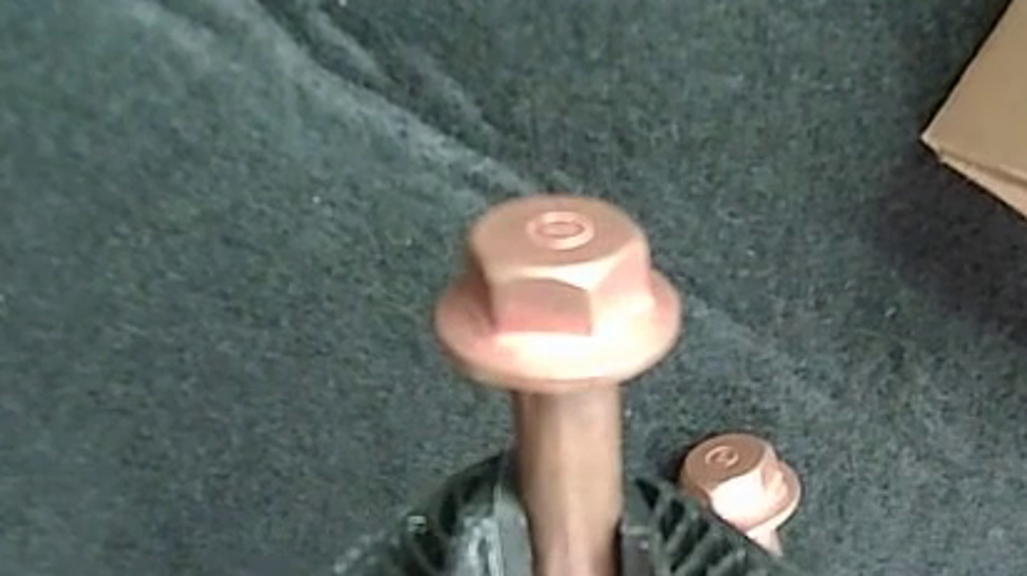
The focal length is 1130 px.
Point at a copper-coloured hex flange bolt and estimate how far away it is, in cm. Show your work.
Pixel: (734, 470)
Edge pixels: (696, 446), (792, 513)
Apparent size = √((792 - 696)² + (513 - 446)²) = 117 px
Real size ≈ 1.7 cm
Distance from the camera = focal length × real size / apparent size = 1130 × 1.7 / 117 = 16.4 cm
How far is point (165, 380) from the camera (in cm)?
15.8
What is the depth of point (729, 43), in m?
0.15
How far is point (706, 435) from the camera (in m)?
0.17
